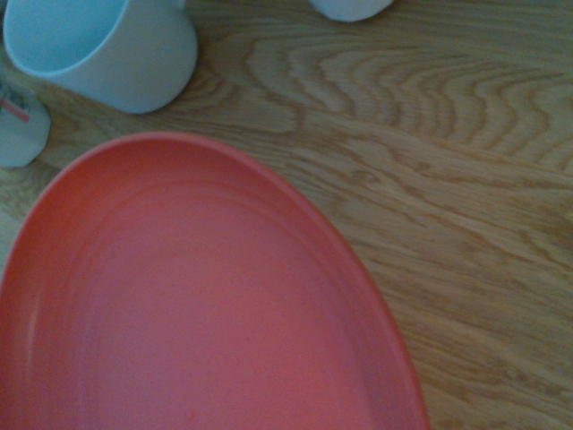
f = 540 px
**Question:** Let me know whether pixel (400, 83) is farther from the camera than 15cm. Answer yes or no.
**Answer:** Yes.

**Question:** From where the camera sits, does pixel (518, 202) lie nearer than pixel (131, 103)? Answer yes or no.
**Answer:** Yes.

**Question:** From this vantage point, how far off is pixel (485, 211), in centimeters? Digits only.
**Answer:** 28.8

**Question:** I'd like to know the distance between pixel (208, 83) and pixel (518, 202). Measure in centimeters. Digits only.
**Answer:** 21.2

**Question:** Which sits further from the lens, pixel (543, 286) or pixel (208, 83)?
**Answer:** pixel (208, 83)

